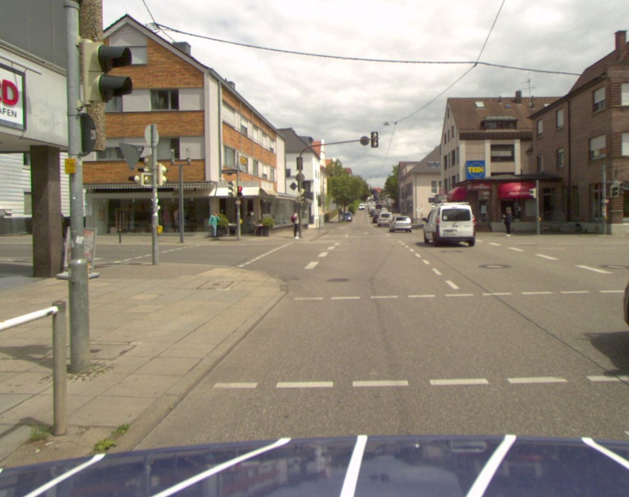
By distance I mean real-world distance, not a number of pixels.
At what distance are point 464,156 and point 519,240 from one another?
26.3 metres

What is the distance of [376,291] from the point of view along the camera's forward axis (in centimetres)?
944

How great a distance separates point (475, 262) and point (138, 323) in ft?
32.5

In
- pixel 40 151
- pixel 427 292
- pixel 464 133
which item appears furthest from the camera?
pixel 464 133

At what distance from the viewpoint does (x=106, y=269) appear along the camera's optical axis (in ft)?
43.9

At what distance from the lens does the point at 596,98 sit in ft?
82.4

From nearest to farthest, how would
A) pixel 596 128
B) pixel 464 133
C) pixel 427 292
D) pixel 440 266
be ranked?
pixel 427 292
pixel 440 266
pixel 596 128
pixel 464 133

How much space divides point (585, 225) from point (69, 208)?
3060cm

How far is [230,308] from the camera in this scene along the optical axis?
8.01m

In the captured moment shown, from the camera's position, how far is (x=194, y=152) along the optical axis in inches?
1016

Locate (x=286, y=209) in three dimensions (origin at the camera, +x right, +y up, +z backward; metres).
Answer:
(-2.27, 3.69, -40.84)

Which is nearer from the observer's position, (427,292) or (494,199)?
(427,292)

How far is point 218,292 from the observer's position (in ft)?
30.6

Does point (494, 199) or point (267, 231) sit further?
point (494, 199)

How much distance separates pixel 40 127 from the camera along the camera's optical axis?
9.35m

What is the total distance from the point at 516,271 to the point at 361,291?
473 cm

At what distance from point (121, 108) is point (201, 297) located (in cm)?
524

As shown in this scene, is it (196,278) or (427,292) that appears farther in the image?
(196,278)

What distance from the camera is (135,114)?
2600cm

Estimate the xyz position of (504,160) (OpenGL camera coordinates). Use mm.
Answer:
(21176, 9656, -45499)

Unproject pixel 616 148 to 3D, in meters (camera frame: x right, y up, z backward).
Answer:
(17.76, 5.78, -23.36)

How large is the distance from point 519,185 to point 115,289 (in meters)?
28.6

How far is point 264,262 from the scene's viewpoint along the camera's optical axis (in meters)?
14.8
